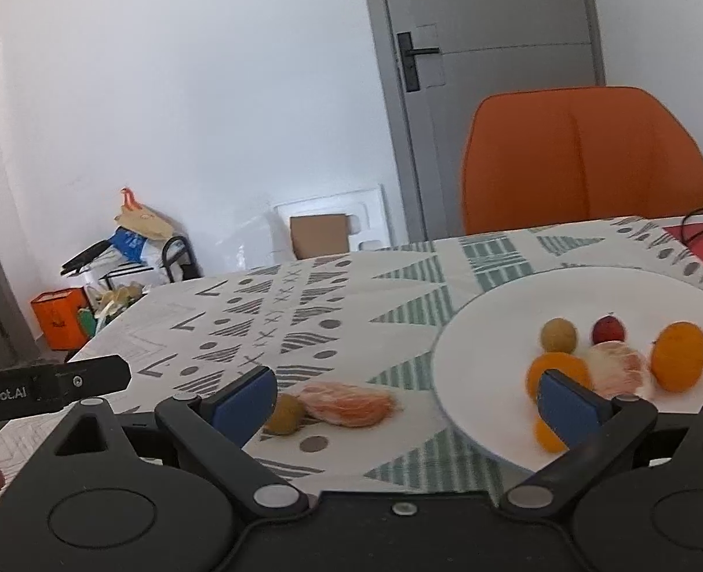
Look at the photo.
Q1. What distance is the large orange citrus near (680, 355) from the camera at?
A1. I'd estimate 0.19 meters.

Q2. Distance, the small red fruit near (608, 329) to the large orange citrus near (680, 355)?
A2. About 0.06 meters, straight-line.

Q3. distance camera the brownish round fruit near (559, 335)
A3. The brownish round fruit near (559, 335) sits about 0.25 meters away.

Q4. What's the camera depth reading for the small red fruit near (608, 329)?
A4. Its depth is about 0.25 meters.

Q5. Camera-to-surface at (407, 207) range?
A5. Approximately 1.69 meters.

